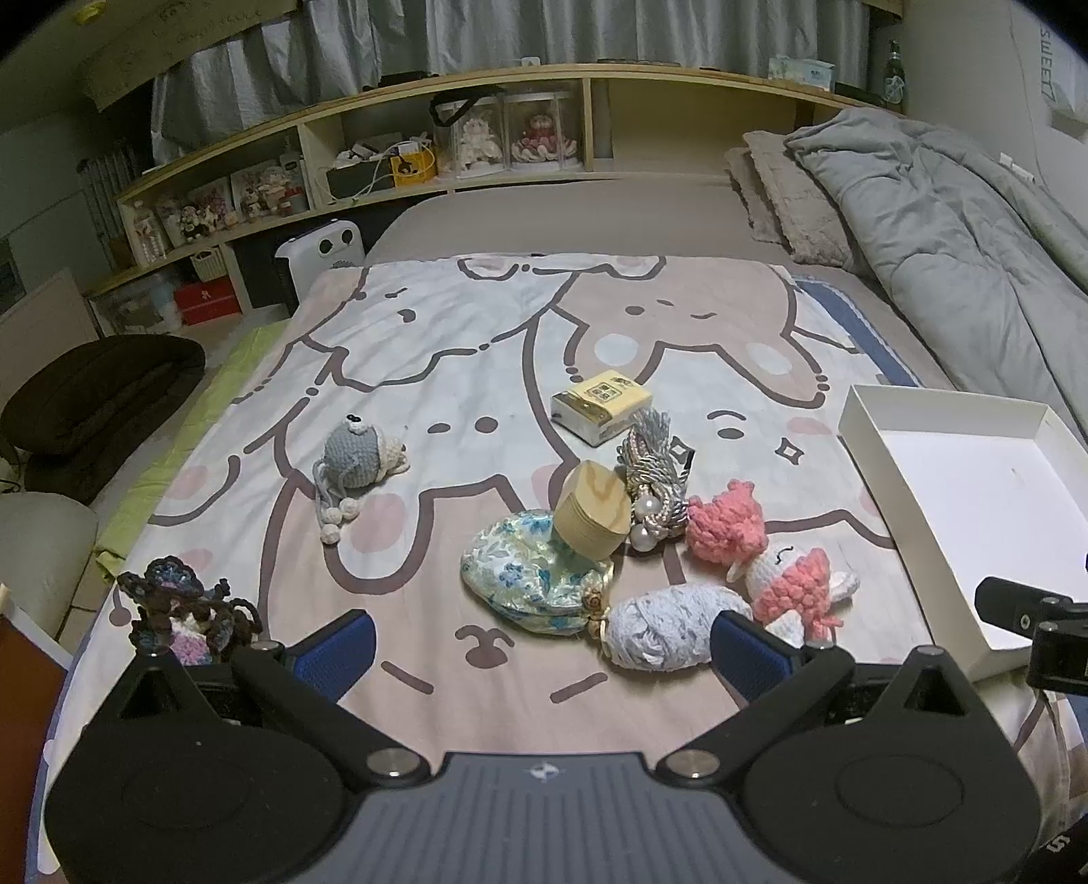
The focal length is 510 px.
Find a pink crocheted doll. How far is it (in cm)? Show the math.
Pixel: (727, 532)
Edge pixels: (715, 496), (738, 570)
Apparent span = √((738 - 715)² + (570 - 496)²) = 77 px
Physical span ≈ 4.9 cm
Depth = focal length · physical span / apparent span = 510 · 4.9 / 77 = 32.5 cm
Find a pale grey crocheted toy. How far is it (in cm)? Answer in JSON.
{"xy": [360, 455], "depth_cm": 36.2}
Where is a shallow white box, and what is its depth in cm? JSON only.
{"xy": [976, 483], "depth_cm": 35.4}
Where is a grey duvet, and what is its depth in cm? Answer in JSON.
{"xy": [901, 179], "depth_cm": 60.9}
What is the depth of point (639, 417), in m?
0.357
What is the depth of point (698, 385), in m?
0.474
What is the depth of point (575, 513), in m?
0.299
